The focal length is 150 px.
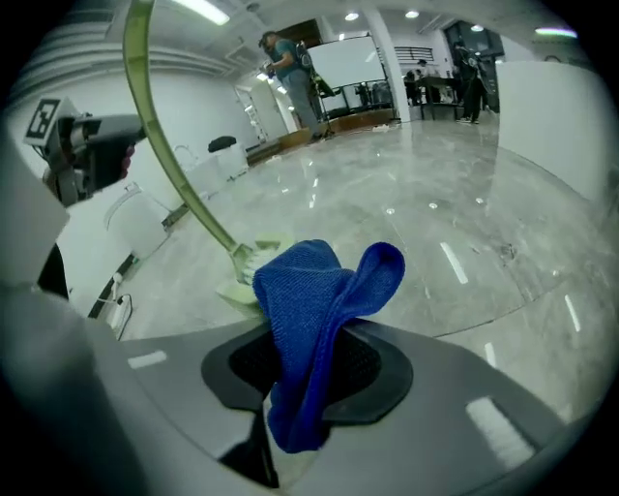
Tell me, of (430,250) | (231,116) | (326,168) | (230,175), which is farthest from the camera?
(231,116)

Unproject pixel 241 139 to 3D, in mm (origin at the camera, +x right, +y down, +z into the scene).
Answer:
(-1710, -2532, 3000)

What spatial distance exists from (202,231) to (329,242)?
0.679m

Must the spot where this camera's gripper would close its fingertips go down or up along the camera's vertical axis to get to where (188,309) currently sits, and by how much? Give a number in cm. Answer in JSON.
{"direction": "down", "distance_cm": 10.9}

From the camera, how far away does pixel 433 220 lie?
9.33 inches

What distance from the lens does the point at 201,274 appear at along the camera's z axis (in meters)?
0.354

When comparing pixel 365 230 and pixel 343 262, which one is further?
pixel 365 230

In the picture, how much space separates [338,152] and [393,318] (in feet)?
3.411

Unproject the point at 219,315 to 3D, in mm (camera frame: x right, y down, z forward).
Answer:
(-173, 141, 234)

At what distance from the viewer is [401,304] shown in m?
0.161

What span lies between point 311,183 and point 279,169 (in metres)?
0.679

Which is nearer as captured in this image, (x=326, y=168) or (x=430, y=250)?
(x=430, y=250)

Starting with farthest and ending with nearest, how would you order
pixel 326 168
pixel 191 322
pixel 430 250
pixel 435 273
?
pixel 326 168
pixel 191 322
pixel 430 250
pixel 435 273

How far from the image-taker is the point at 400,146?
67.0 centimetres

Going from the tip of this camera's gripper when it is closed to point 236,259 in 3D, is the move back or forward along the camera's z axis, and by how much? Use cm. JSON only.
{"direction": "forward", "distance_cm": 5.1}

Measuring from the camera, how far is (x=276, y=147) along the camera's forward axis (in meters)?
2.619

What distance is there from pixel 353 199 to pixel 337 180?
179 mm

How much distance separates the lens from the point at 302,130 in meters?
2.553

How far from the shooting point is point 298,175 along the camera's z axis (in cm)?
74.8

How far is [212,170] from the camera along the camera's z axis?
136.8cm

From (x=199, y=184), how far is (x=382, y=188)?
5.993 ft

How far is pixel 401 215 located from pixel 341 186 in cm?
24.8

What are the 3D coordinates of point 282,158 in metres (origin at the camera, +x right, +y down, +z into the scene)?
(-0.327, -0.990, 1.603)

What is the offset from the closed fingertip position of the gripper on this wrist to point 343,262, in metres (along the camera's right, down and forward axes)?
(0.064, -0.017, 0.137)

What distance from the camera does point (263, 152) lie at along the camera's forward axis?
2.680m

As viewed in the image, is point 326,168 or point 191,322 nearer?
point 191,322

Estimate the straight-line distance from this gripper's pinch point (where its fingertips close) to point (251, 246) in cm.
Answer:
30.6
